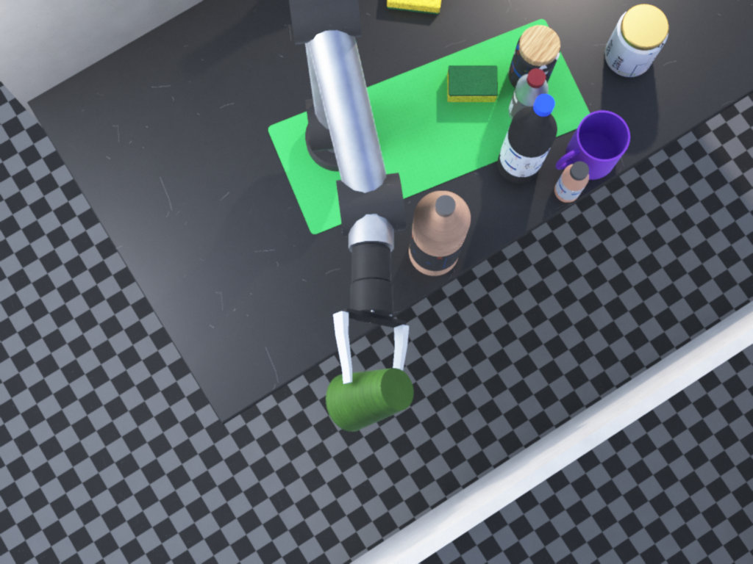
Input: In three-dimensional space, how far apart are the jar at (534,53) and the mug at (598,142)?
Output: Approximately 0.22 metres.
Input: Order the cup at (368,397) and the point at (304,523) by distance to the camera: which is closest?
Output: The cup at (368,397).
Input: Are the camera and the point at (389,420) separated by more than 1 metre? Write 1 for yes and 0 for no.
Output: 1
